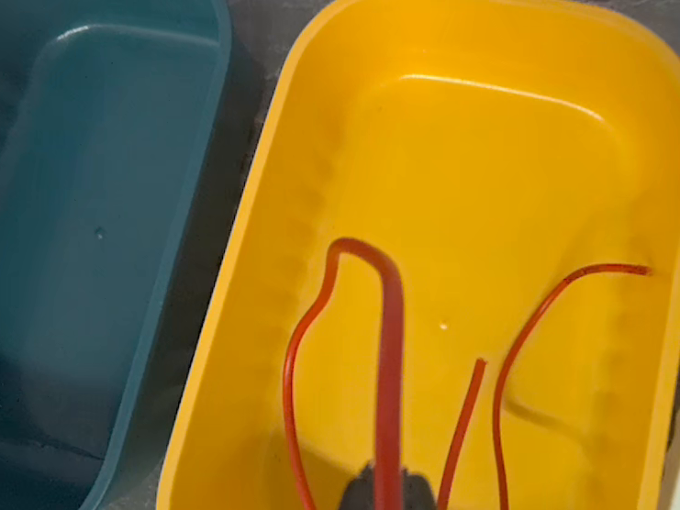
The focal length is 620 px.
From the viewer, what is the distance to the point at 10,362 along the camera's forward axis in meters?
0.338

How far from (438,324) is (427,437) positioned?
4.5cm

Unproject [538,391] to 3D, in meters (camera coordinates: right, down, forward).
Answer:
(0.086, 0.053, 0.268)

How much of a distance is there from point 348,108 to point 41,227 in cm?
17.9

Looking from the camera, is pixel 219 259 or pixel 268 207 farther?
pixel 219 259

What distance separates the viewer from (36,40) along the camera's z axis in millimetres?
345

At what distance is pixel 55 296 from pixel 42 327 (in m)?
0.015

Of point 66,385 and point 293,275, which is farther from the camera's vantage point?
point 66,385

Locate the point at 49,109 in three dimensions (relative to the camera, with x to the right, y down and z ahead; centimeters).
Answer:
(-16.2, -7.8, 35.1)

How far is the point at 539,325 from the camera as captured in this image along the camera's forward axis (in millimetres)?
271

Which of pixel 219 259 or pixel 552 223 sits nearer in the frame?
pixel 552 223

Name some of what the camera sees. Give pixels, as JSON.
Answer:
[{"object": "yellow tub", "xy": [659, 203]}]

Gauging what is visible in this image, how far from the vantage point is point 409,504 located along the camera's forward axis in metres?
0.089

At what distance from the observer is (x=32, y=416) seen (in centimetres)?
33.2

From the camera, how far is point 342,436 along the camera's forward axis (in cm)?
28.8

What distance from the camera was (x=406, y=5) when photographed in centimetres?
24.6

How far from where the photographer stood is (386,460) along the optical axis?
0.298 ft

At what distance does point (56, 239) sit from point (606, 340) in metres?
0.277
